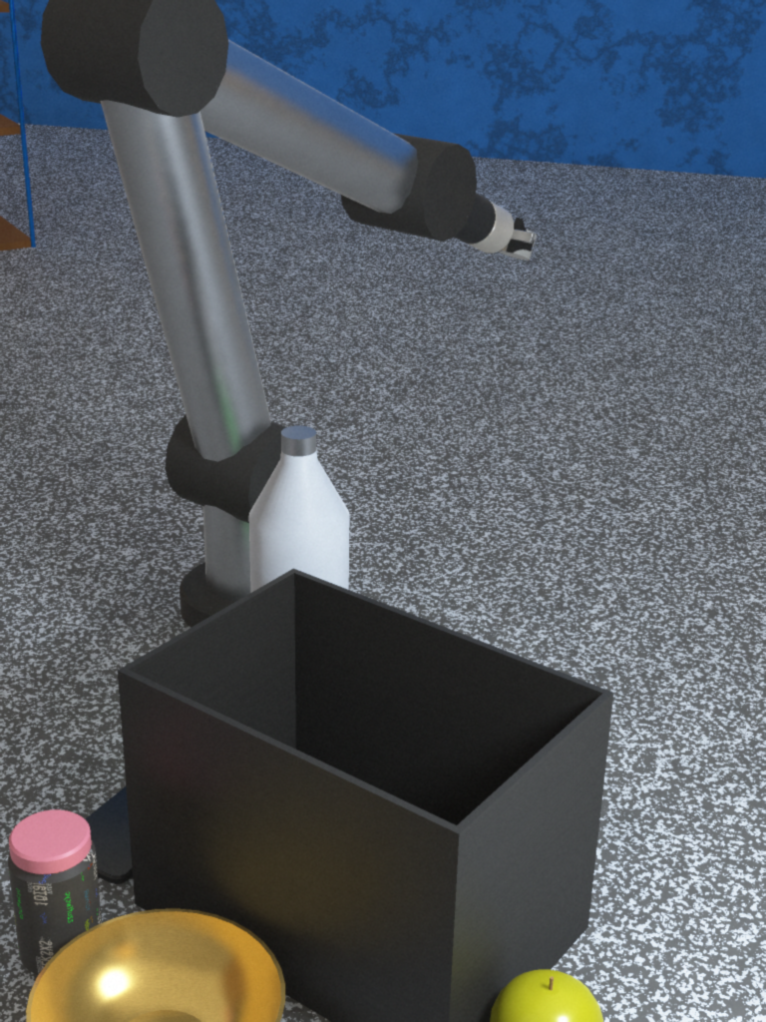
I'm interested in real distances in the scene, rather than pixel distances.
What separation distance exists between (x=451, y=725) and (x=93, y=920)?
30.9cm

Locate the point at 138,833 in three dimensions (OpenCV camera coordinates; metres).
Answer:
(-0.189, 0.249, 1.082)

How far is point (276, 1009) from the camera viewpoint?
3.169 ft

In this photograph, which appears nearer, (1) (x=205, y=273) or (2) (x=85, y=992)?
(2) (x=85, y=992)

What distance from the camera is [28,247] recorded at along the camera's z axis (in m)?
2.816

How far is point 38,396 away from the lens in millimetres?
2095

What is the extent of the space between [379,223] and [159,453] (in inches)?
19.97

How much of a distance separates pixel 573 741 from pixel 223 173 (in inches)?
106.78

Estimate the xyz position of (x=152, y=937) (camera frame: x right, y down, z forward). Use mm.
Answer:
(-171, 315, 1038)

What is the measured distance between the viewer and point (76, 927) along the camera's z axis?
1028 mm

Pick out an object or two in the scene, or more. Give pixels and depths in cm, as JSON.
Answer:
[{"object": "jar", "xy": [52, 883], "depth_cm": 100.2}]

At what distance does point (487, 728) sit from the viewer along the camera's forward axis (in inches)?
42.93

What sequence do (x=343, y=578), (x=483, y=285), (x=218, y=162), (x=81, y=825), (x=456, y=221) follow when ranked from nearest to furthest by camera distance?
(x=81, y=825), (x=343, y=578), (x=456, y=221), (x=483, y=285), (x=218, y=162)

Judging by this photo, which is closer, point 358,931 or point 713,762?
point 358,931

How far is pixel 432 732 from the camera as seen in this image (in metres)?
1.129

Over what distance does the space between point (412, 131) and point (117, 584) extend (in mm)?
2387

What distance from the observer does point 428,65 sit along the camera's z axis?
360.0cm

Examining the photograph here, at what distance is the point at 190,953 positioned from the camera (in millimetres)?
1037
